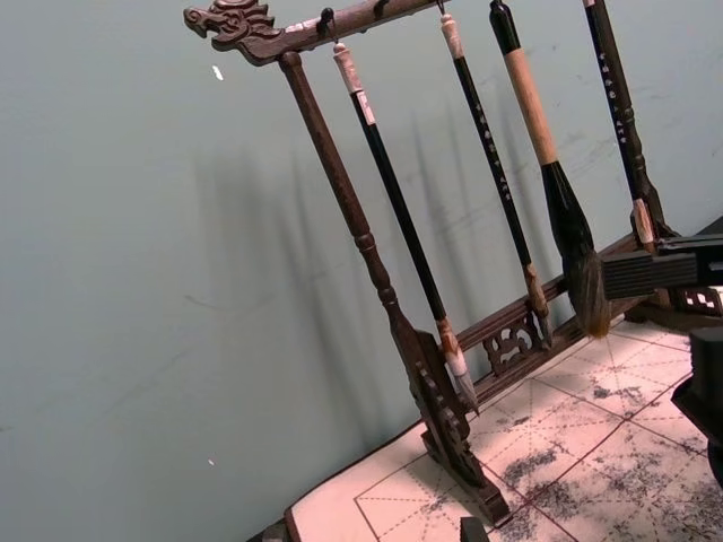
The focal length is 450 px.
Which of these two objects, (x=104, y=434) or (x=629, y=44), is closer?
(x=104, y=434)

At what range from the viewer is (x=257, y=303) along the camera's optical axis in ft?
1.25

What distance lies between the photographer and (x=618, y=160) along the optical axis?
0.47 meters

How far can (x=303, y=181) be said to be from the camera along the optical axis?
0.38 m

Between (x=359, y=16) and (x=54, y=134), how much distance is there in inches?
8.94

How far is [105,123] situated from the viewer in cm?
31.9

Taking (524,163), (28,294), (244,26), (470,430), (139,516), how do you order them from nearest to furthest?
(244,26) < (470,430) < (28,294) < (139,516) < (524,163)

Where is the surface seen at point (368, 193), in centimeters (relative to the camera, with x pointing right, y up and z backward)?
(0.5, 6.3, -39.7)

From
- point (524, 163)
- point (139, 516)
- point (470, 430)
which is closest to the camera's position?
point (470, 430)

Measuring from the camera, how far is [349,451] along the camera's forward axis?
0.40 m

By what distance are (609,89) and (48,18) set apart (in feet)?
1.26

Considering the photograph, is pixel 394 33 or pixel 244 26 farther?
pixel 394 33

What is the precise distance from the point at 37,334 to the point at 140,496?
158 mm

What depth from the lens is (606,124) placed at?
46.4cm

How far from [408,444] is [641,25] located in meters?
0.48

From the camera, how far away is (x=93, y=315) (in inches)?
13.32

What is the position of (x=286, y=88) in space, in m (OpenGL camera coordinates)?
(-0.062, 0.142, -0.358)

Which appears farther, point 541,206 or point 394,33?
point 541,206

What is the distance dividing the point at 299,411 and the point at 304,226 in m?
0.16

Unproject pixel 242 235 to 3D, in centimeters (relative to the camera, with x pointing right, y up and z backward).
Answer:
(-10.0, 2.4, -36.8)

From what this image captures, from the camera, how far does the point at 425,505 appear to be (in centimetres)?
25.4

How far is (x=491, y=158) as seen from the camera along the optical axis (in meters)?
0.32

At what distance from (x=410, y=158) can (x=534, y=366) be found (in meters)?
0.21
